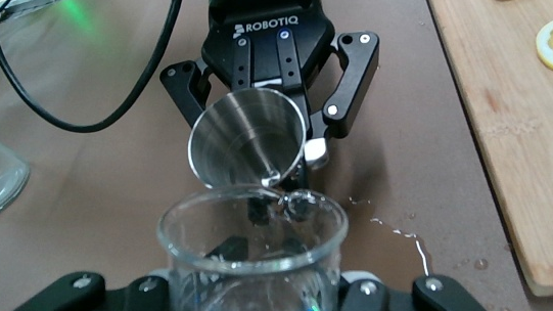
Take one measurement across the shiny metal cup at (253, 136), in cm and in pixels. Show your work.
True span ≈ 5.9 cm
Endpoints: (190, 138), (304, 136)
Span in the image = √((304 − 190)² + (138 − 136)²) = 114 px
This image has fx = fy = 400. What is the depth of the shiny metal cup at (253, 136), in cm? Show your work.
Distance from the camera = focal length × true span ÷ span in the image = 400 × 5.9 ÷ 114 = 20.7 cm
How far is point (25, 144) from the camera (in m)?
0.473
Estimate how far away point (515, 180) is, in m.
0.219
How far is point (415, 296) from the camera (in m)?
0.103
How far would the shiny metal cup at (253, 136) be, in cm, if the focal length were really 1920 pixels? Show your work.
Distance from the camera = focal length × true span ÷ span in the image = 1920 × 5.9 ÷ 114 = 99.4 cm
